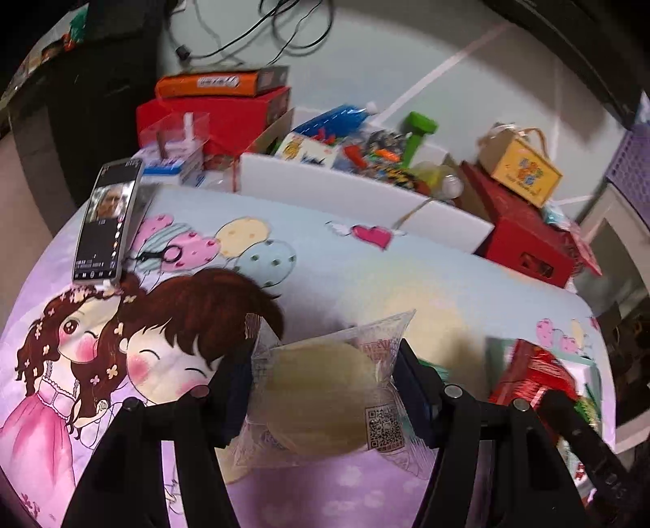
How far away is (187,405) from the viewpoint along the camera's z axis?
0.205 ft

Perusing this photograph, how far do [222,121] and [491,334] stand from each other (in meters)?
0.544

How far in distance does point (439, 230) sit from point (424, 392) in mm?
339

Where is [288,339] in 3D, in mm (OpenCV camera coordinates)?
(-30, 51, 206)

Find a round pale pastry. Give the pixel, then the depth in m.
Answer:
[321, 390], 0.092 m

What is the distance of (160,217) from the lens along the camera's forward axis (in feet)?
0.854

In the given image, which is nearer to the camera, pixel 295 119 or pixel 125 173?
pixel 125 173

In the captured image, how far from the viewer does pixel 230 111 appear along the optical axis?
352mm

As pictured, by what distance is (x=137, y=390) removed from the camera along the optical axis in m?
0.143

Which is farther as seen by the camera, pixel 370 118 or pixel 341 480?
pixel 370 118

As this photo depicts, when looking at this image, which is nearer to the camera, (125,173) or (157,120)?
(125,173)

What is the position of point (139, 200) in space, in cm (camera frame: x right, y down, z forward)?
(-25.3, -10.8, 26.2)

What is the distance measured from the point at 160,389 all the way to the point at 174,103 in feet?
1.612

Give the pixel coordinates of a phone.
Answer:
(108, 223)

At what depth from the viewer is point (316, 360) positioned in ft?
0.333

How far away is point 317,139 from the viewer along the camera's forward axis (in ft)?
1.487

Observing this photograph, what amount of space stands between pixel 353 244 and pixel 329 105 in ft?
1.414

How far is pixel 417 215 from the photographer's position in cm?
34.2

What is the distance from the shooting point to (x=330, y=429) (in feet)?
0.276
